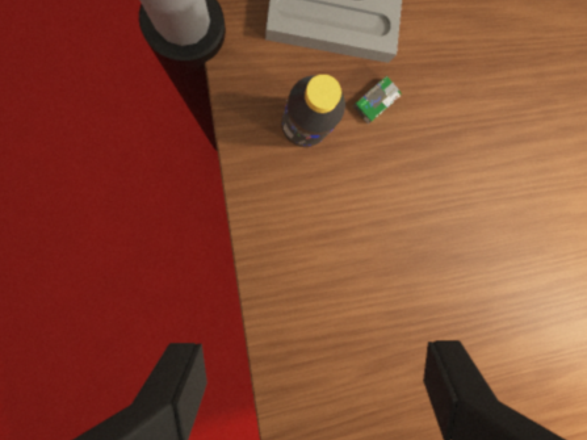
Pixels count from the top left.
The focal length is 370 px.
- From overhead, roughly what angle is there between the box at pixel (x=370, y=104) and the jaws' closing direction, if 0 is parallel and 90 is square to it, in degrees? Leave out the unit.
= 42
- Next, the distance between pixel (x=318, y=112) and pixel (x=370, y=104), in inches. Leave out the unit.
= 5.1
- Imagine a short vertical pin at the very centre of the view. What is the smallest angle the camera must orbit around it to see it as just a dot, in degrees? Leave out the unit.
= 6
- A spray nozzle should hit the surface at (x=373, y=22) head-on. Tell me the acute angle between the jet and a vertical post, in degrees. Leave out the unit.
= 1
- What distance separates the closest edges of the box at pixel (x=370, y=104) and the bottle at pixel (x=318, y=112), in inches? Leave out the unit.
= 1.4
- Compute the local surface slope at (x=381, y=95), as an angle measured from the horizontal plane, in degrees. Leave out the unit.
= 0
